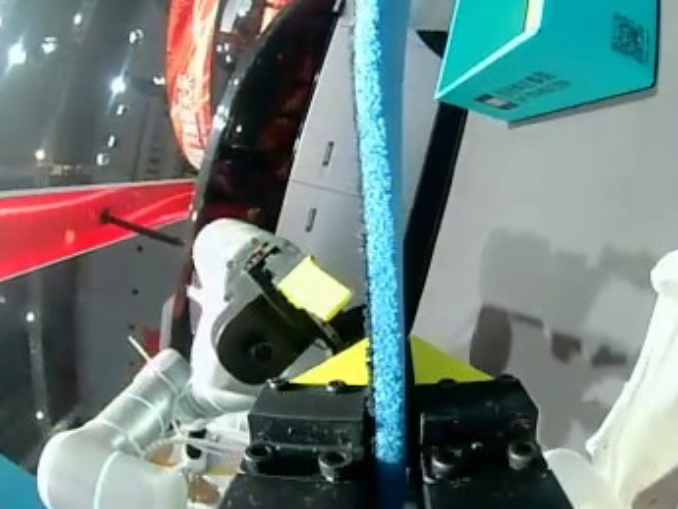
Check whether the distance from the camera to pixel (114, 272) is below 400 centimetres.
no
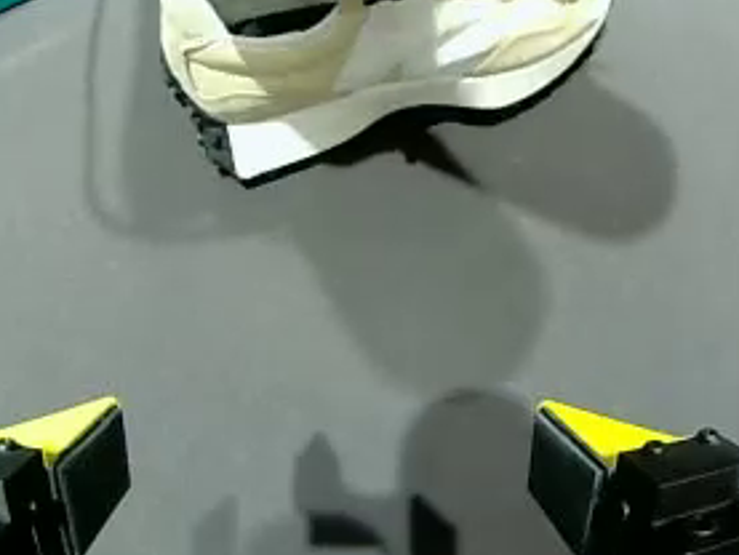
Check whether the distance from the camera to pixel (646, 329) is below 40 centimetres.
yes
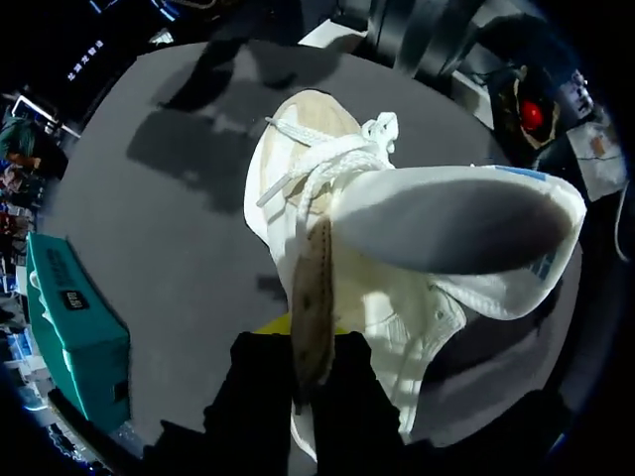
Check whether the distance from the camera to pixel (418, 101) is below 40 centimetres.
yes
